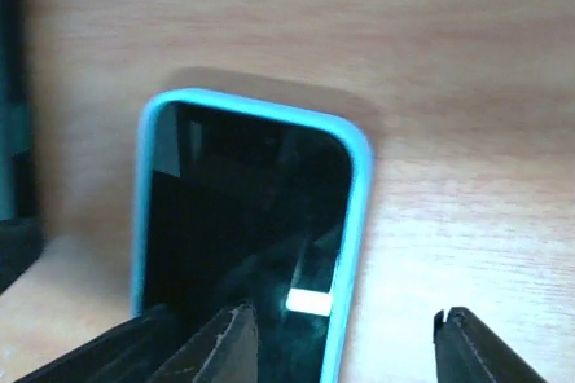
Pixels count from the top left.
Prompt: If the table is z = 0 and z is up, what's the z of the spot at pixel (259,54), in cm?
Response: 0.0 centimeters

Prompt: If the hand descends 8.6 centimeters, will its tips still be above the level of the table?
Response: Nope

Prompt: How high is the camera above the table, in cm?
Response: 14.8 centimeters

